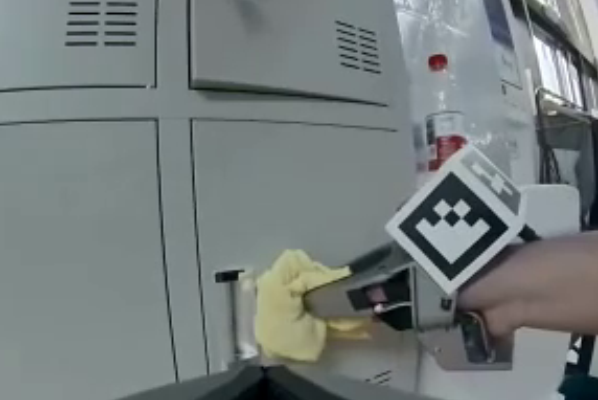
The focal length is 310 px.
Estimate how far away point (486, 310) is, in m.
0.198
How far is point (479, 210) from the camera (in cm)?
17.1
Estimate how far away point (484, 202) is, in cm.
16.9
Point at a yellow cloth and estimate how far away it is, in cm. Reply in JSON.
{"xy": [289, 334], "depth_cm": 29.1}
